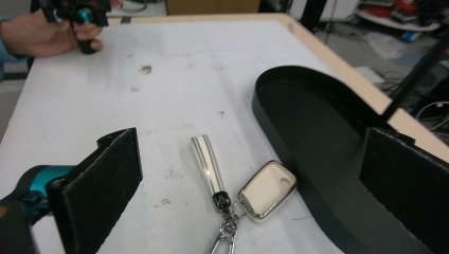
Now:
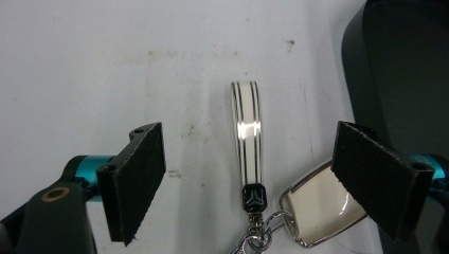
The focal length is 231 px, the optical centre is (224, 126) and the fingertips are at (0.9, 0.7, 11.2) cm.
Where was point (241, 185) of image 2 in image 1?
[211, 195]
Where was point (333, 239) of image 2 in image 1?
[278, 213]
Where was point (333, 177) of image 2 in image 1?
[267, 175]
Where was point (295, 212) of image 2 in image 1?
[249, 200]
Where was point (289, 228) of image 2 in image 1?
[249, 213]
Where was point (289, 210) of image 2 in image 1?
[245, 200]
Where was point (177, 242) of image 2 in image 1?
[176, 245]
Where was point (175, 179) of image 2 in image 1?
[166, 204]
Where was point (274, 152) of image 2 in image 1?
[228, 174]
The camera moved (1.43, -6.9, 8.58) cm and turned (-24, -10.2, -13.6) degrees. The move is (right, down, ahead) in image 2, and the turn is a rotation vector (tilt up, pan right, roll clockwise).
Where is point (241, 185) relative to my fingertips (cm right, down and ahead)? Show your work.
Same point in image 1: (211, 195)
Lens distortion: small
Without the rotation = (211, 195) rotated by (24, 10.2, 13.6) degrees = (248, 97)
Disparity in y = 97 - 185 = -88 px
Pixels from centre = 97 - 126 = -29 px
Depth = (focal length * move down - pixels from centre * move ahead) / disparity = (231 * (-6.9) - (-29) * 8.58) / (-88) = (-1593.9 - (-248.82)) / (-88) = -1345.08 / (-88) = 15.3 cm
Right of the camera = (x - centre x) * depth / focal length = (241 - 224) * 15.3 / 231 = 1.1 cm
Down from the camera = (y - centre y) * depth / focal length = (185 - 126) * 15.3 / 231 = 3.9 cm
Offset = (right, down, depth) - fingertips = (1.1, 3.9, 15.3) - (0.9, 0.7, 11.2) = (0.2, 3.2, 4.1) cm
Between the fingers? no
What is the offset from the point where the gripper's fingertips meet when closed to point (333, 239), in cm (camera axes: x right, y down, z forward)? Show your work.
Same point in image 1: (278, 213)
Lens distortion: small
Without the rotation = (278, 213) rotated by (24, 10.2, 13.6) degrees = (307, 129)
Disparity in y = 129 - 239 = -110 px
Pixels from centre = 129 - 126 = 3 px
Depth = (focal length * move down - pixels from centre * move ahead) / disparity = (231 * (-6.9) - 3 * 8.58) / (-110) = (-1593.9 - 25.74) / (-110) = -1619.64 / (-110) = 14.7 cm
Right of the camera = (x - centre x) * depth / focal length = (333 - 224) * 14.7 / 231 = 6.9 cm
Down from the camera = (y - centre y) * depth / focal length = (239 - 126) * 14.7 / 231 = 7.2 cm
Offset = (right, down, depth) - fingertips = (6.9, 7.2, 14.7) - (0.9, 0.7, 11.2) = (6.0, 6.5, 3.5) cm
Between the fingers? no
